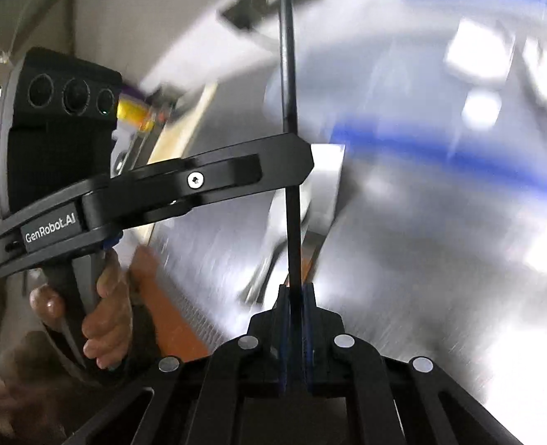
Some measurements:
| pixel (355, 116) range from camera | 287 mm |
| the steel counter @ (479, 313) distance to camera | 138 mm |
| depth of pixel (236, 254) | 329 mm |
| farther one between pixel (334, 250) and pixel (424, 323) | Pixel (334, 250) |
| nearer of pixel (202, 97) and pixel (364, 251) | Pixel (364, 251) |
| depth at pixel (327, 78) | 349 mm |
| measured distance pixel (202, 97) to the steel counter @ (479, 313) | 783 mm |
